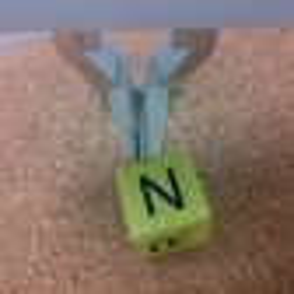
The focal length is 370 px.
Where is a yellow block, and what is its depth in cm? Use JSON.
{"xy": [166, 211], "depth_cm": 15.4}
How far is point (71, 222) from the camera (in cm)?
20.2
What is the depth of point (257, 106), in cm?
24.0
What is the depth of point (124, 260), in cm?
18.3
